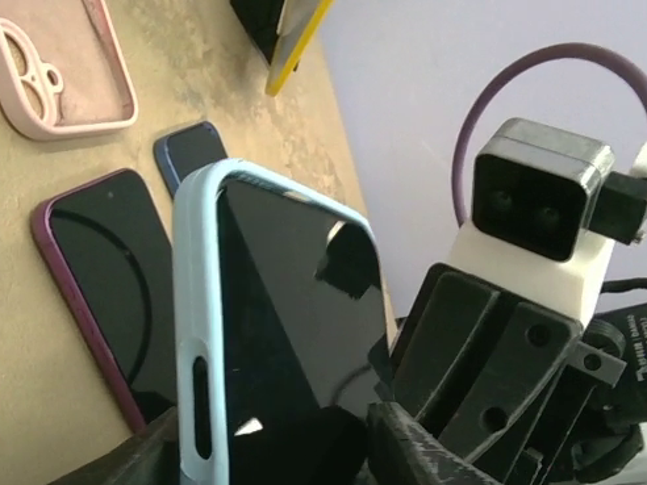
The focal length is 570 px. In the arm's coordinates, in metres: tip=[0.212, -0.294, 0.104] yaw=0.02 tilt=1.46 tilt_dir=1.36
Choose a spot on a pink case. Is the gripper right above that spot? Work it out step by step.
Pink case: at (49, 46)
Going straight down, the gripper lands at: (285, 416)
Error right in the picture ≈ -0.035 m
Error up in the picture ≈ 0.164 m
Picture right, in the arm's axes = (cos(yaw), sin(yaw)) = (cos(0.02), sin(0.02)) = (1.000, 0.020)
Picture up, in the arm's axes = (-sin(yaw), cos(yaw)) = (-0.020, 1.000)
Move = error right · picture right + error up · picture up = -0.035 · (1.000, 0.020) + 0.164 · (-0.020, 1.000) = (-0.038, 0.163) m
Target = tip + move = (0.212, -0.294) + (-0.038, 0.163) = (0.174, -0.131) m
Distance to move = √((-0.038)² + 0.163²) = 0.167 m
Lined up (within 0.02 m)? 0.167 ≥ 0.02, so no
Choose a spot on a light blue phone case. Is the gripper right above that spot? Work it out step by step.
Light blue phone case: at (203, 479)
Going straight down, the gripper lands at: (285, 416)
Error right in the picture ≈ -0.041 m
Error up in the picture ≈ -0.025 m
Picture right, in the arm's axes = (cos(yaw), sin(yaw)) = (cos(0.02), sin(0.02)) = (1.000, 0.020)
Picture up, in the arm's axes = (-sin(yaw), cos(yaw)) = (-0.020, 1.000)
Move = error right · picture right + error up · picture up = -0.041 · (1.000, 0.020) + (-0.025) · (-0.020, 1.000) = (-0.041, -0.026) m
Target = tip + move = (0.212, -0.294) + (-0.041, -0.026) = (0.171, -0.320) m
Distance to move = √((-0.041)² + (-0.026)²) = 0.049 m
Lined up (within 0.02 m)? 0.049 ≥ 0.02, so no
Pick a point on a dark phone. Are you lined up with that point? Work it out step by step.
Dark phone: at (188, 150)
Going straight down, the gripper lands at: (285, 416)
Error right in the picture ≈ 0.057 m (as if seen from straight overhead; perspective puts the point's pixel left of the landing spot)
Error up in the picture ≈ 0.187 m
Picture right, in the arm's axes = (cos(yaw), sin(yaw)) = (cos(0.02), sin(0.02)) = (1.000, 0.020)
Picture up, in the arm's axes = (-sin(yaw), cos(yaw)) = (-0.020, 1.000)
Move = error right · picture right + error up · picture up = 0.057 · (1.000, 0.020) + 0.187 · (-0.020, 1.000) = (0.053, 0.188) m
Target = tip + move = (0.212, -0.294) + (0.053, 0.188) = (0.265, -0.106) m
Distance to move = √(0.053² + 0.188²) = 0.195 m
Lined up (within 0.02 m)? 0.195 ≥ 0.02, so no
